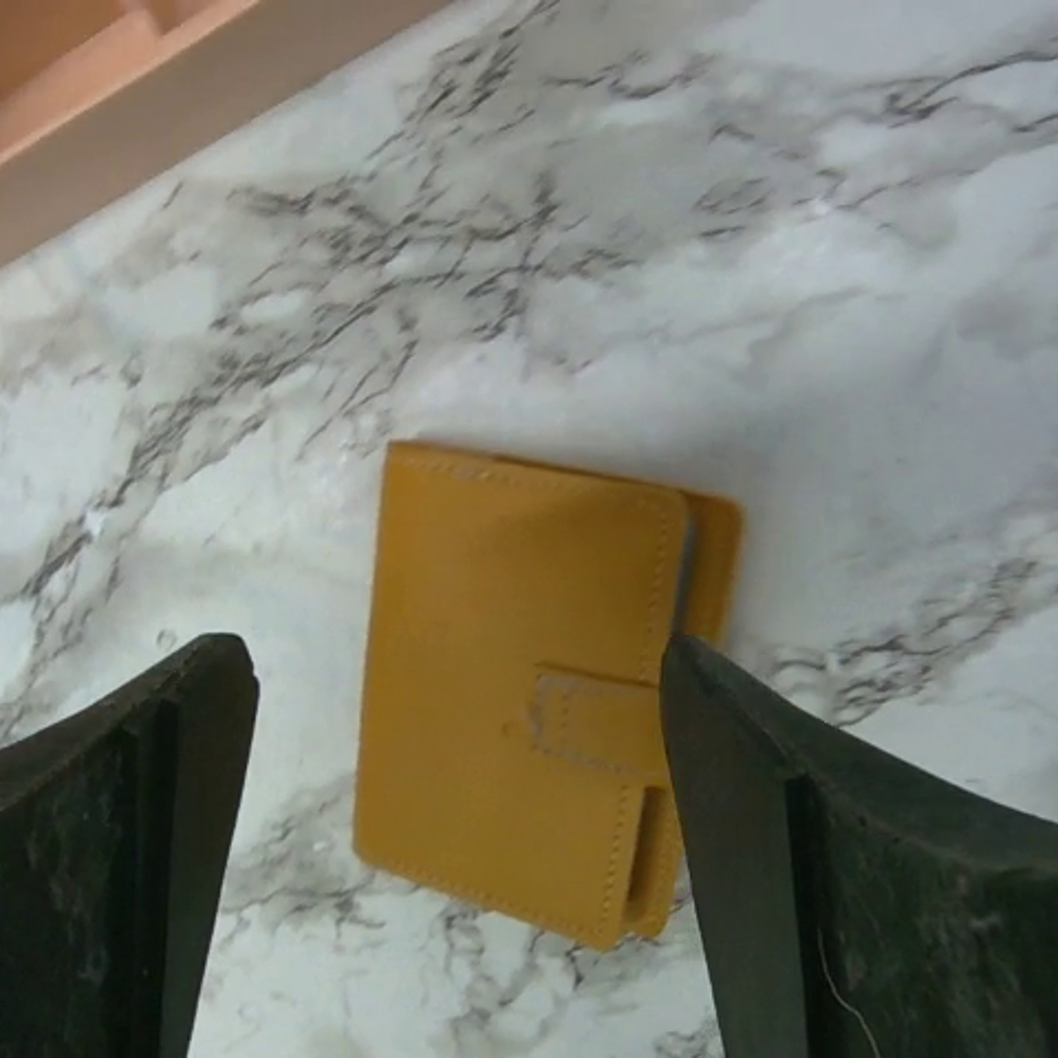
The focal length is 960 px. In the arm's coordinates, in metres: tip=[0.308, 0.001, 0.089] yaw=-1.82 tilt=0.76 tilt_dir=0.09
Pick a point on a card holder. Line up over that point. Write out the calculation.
Card holder: pixel (547, 563)
Where the gripper would land: (542, 581)
Error right in the image ≈ 0.001 m
Error up in the image ≈ 0.003 m
Image right, in the arm's axes = (cos(yaw), sin(yaw)) = (cos(-1.82), sin(-1.82)) = (-0.247, -0.969)
Image up, in the arm's axes = (-sin(yaw), cos(yaw)) = (0.969, -0.247)
Move = error right × image right + error up × image up = 0.001 × (-0.247, -0.969) + 0.003 × (0.969, -0.247) = (0.003, -0.002) m
New position = tip + move = (0.308, 0.001) + (0.003, -0.002) = (0.311, -0.001) m
Distance to move = √(0.003² + (-0.002)²) = 0.004 m
Lined up already (within 0.02 m)? 0.004 < 0.02, so yes
